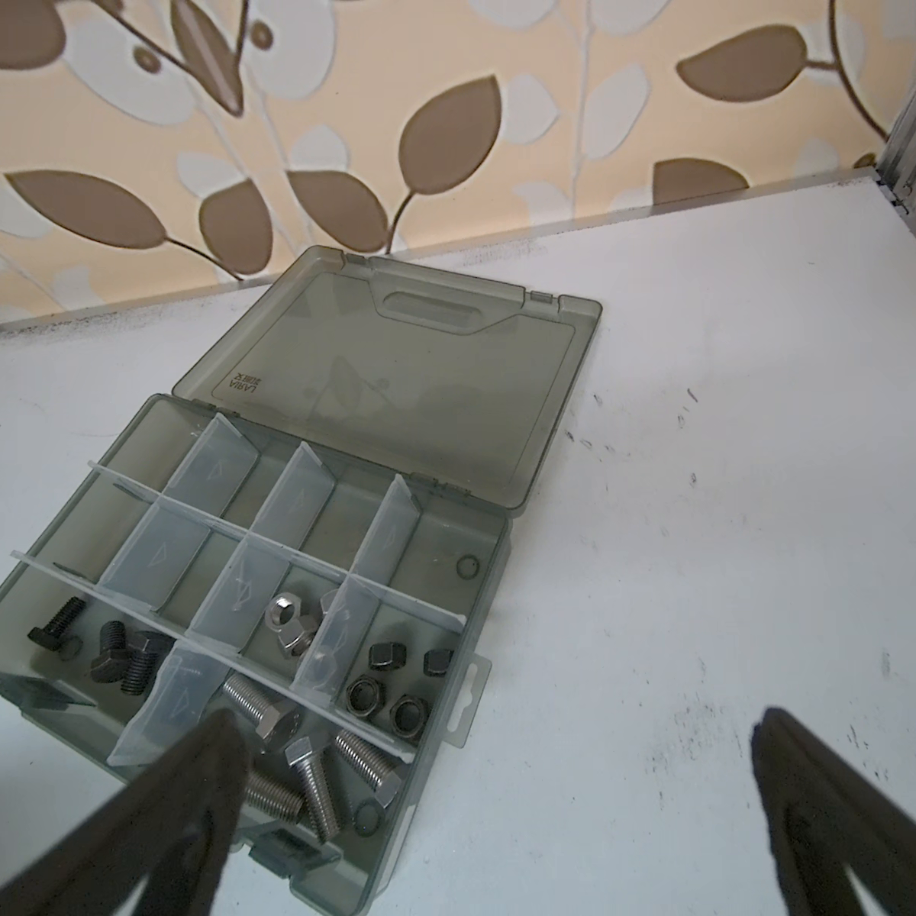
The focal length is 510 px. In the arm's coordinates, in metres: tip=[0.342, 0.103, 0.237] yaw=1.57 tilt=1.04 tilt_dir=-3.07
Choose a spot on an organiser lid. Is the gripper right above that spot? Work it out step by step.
Organiser lid: at (402, 364)
Going straight down, the gripper lands at: (545, 778)
Gap right in the picture ~ -0.104 m
Gap up in the picture ~ 0.280 m
Picture right, in the arm's axes = (cos(yaw), sin(yaw)) = (cos(1.57), sin(1.57)) = (0.001, 1.000)
Picture up, in the arm's axes = (-sin(yaw), cos(yaw)) = (-1.000, 0.001)
Move = gap right * picture right + gap up * picture up = -0.104 * (0.001, 1.000) + 0.280 * (-1.000, 0.001) = (-0.280, -0.104) m
Goal = tip + move = (0.342, 0.103) + (-0.280, -0.104) = (0.062, -0.001) m
Length of the move = sqrt((-0.280)**2 + (-0.104)**2) = 0.299 m
Lined up (within 0.02 m)? 0.299 >= 0.02, so no
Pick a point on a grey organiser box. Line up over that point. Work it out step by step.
Grey organiser box: at (326, 472)
Going straight down, the gripper lands at: (545, 778)
Gap right in the picture ~ -0.147 m
Gap up in the picture ~ 0.178 m
Picture right, in the arm's axes = (cos(yaw), sin(yaw)) = (cos(1.57), sin(1.57)) = (0.001, 1.000)
Picture up, in the arm's axes = (-sin(yaw), cos(yaw)) = (-1.000, 0.001)
Move = gap right * picture right + gap up * picture up = -0.147 * (0.001, 1.000) + 0.178 * (-1.000, 0.001) = (-0.178, -0.147) m
Goal = tip + move = (0.342, 0.103) + (-0.178, -0.147) = (0.164, -0.044) m
Length of the move = sqrt((-0.178)**2 + (-0.147)**2) = 0.231 m
Lined up to begin with (within 0.02 m)? 0.231 >= 0.02, so no
